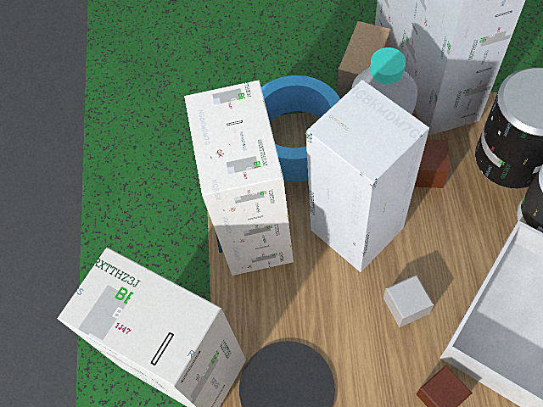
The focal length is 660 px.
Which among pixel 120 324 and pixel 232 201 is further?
pixel 232 201

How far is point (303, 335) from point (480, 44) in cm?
31.0

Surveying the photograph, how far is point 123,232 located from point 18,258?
3.204ft

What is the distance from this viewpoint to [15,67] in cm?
180.4

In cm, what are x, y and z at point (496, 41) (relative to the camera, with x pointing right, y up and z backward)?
(20.0, 14.4, -58.9)

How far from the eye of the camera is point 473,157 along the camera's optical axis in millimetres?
694

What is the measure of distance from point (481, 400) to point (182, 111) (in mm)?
430

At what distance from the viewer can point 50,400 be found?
1.402m

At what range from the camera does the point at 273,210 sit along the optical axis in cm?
54.4

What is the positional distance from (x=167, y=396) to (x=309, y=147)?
0.887ft

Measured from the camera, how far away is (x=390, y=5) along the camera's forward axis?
2.312ft

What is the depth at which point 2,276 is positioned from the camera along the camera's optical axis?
1.535 meters

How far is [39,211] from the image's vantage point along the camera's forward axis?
63.10 inches

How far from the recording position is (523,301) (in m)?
0.621

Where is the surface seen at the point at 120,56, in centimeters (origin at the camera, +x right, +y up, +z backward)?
(-17.9, 17.5, -78.8)

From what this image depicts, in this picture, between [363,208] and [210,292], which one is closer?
[363,208]

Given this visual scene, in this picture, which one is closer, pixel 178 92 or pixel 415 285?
pixel 415 285

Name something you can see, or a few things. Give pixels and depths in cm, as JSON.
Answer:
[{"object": "cube", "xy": [444, 390], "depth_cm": 56.4}, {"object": "box", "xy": [362, 172], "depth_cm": 48.3}]
